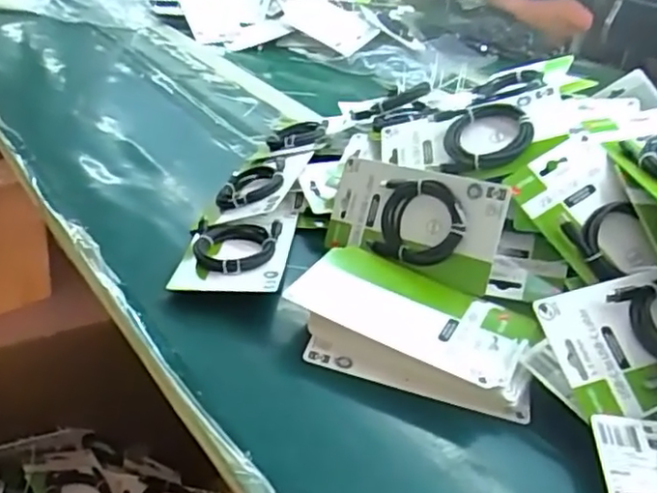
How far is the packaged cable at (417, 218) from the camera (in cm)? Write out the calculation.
Opposite edges: (334, 197), (500, 240)
Actual size ≈ 16.6 cm
Apparent size = √((500 - 334)² + (240 - 197)²) = 171 px
Focal length ≈ 660 px
Depth = focal length × actual size / apparent size = 660 × 16.6 / 171 = 64.1 cm
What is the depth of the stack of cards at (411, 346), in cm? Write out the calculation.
Opposite edges: (283, 295), (524, 366)
Actual size ≈ 21.8 cm
Apparent size = √((524 - 283)² + (366 - 295)²) = 251 px
Depth = focal length × actual size / apparent size = 660 × 21.8 / 251 = 57.3 cm
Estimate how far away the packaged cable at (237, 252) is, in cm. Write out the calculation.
Opposite edges: (166, 288), (296, 215)
Actual size ≈ 14.7 cm
Apparent size = √((296 - 166)² + (288 - 215)²) = 149 px
Depth = focal length × actual size / apparent size = 660 × 14.7 / 149 = 65.1 cm
